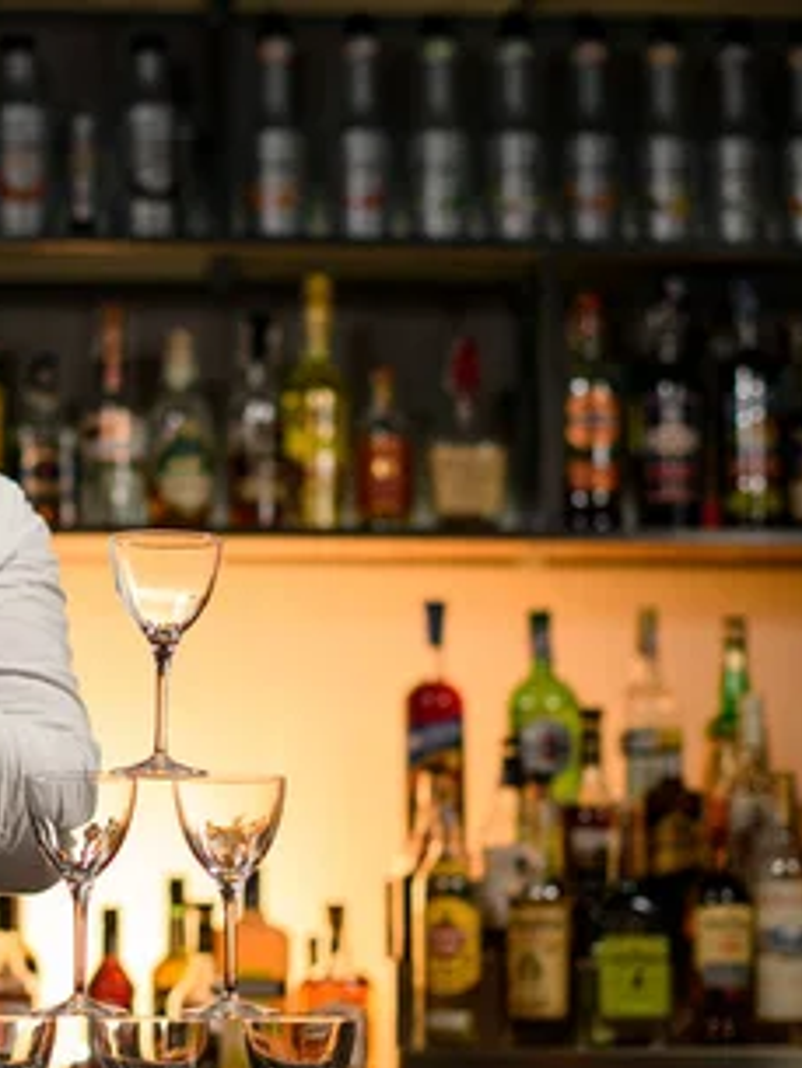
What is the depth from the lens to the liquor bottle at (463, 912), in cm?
291.6
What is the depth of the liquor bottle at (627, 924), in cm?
288.1
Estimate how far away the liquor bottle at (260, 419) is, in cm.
309.0
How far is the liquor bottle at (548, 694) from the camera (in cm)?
307.4
